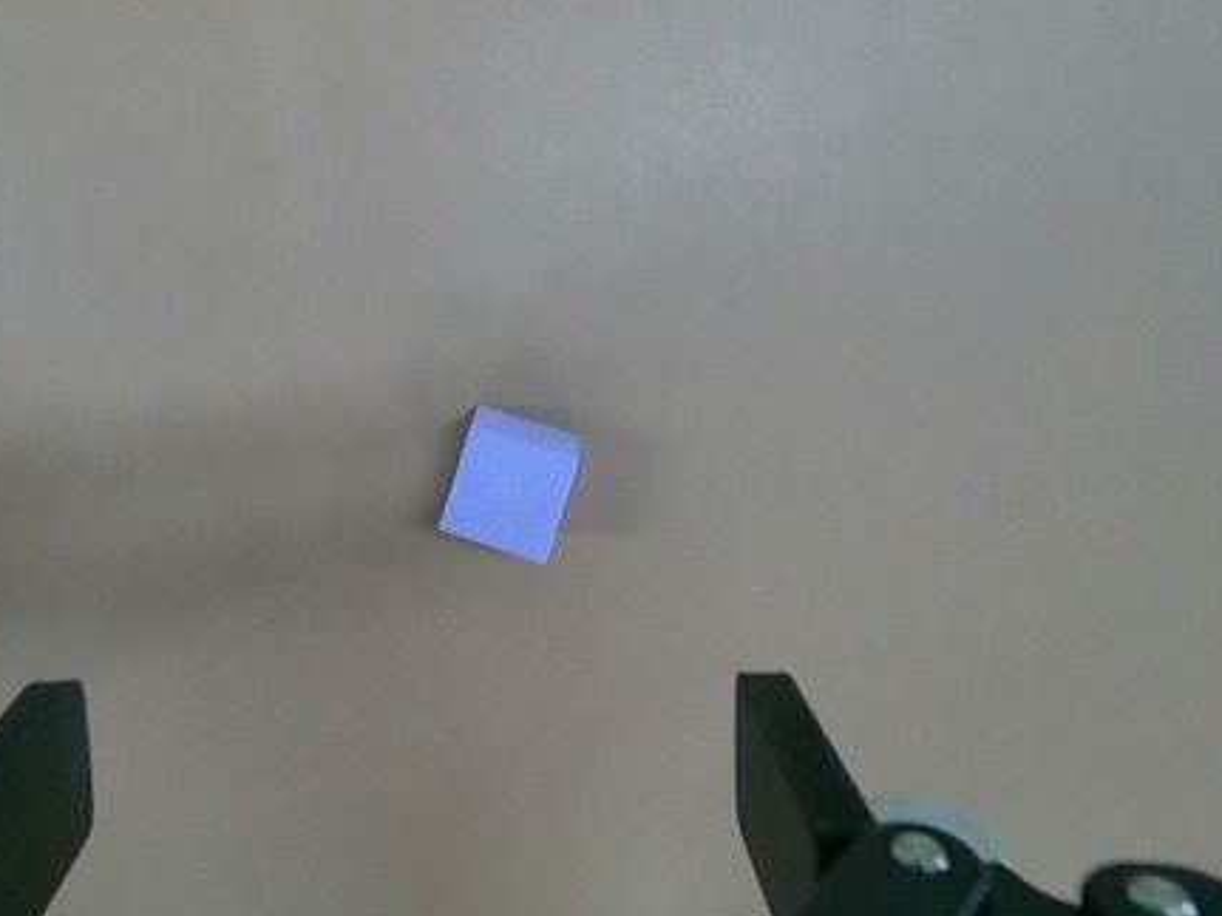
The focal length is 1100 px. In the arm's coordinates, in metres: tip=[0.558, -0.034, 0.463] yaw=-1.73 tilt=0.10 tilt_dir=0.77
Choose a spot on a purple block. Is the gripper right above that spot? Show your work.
Purple block: at (520, 463)
Spot straight below the gripper: (528, 357)
Error right in the image ≈ -0.003 m
Error up in the image ≈ -0.049 m
Image right, in the arm's axes = (cos(yaw), sin(yaw)) = (cos(-1.73), sin(-1.73)) = (-0.159, -0.987)
Image up, in the arm's axes = (-sin(yaw), cos(yaw)) = (0.987, -0.159)
Move = error right × image right + error up × image up = -0.003 × (-0.159, -0.987) + (-0.049) × (0.987, -0.159) = (-0.048, 0.011) m
Target = tip + move = (0.558, -0.034) + (-0.048, 0.011) = (0.510, -0.023) m
Length of the move = √((-0.048)² + 0.011²) = 0.049 m
Lined up (within 0.02 m)? 0.049 ≥ 0.02, so no
